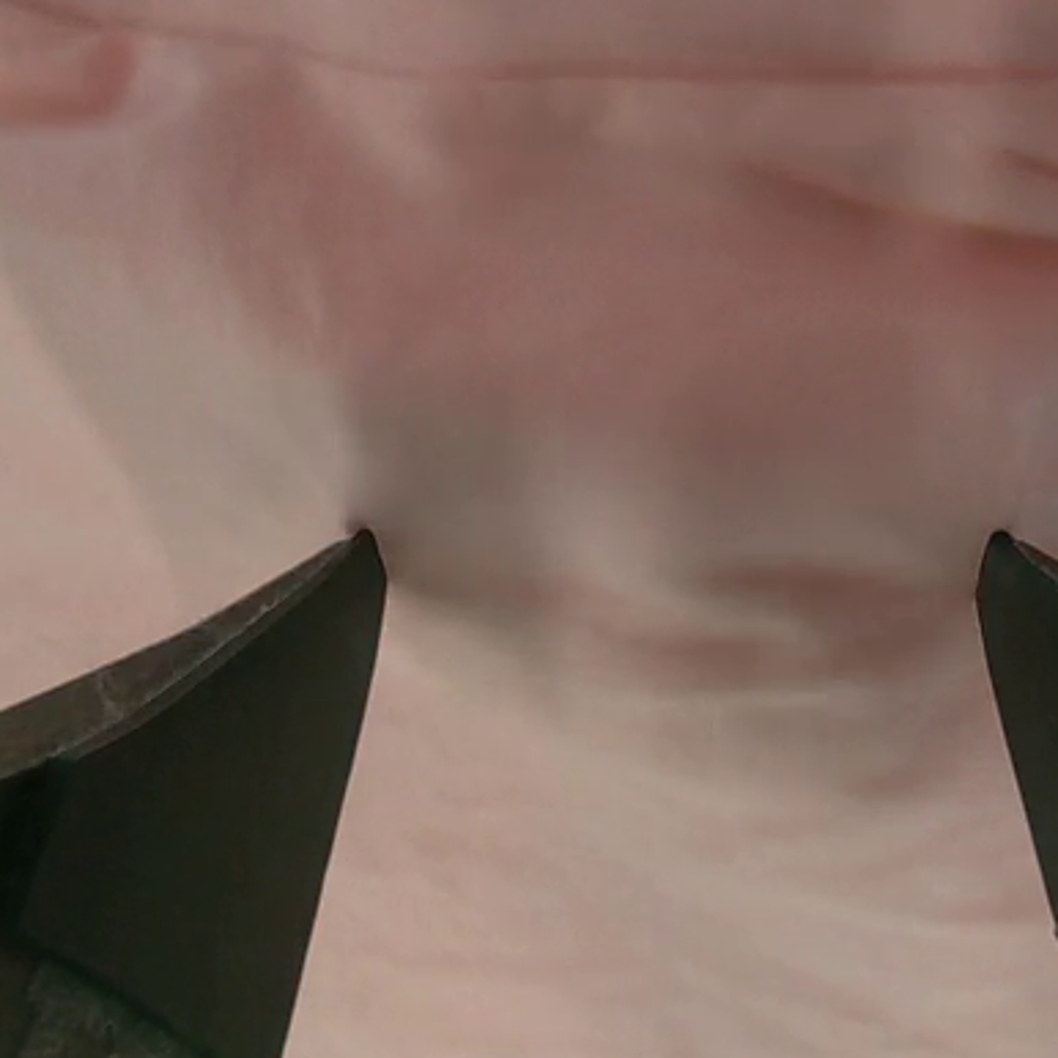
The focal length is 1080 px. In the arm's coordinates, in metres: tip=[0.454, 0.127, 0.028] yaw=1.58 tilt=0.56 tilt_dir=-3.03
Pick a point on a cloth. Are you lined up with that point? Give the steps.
Cloth: at (675, 190)
Where the gripper would land: (684, 528)
Gap right in the picture ≈ -0.001 m
Gap up in the picture ≈ 0.051 m
Picture right, in the arm's axes = (cos(yaw), sin(yaw)) = (cos(1.58), sin(1.58)) = (-0.009, 1.000)
Picture up, in the arm's axes = (-sin(yaw), cos(yaw)) = (-1.000, -0.009)
Move = gap right * picture right + gap up * picture up = -0.001 * (-0.009, 1.000) + 0.051 * (-1.000, -0.009) = (-0.051, -0.001) m
Target = tip + move = (0.454, 0.127) + (-0.051, -0.001) = (0.403, 0.126) m
Length of the move = sqrt((-0.051)^2 + (-0.001)^2) = 0.051 m
Lined up (within 0.02 m)? 0.051 >= 0.02, so no
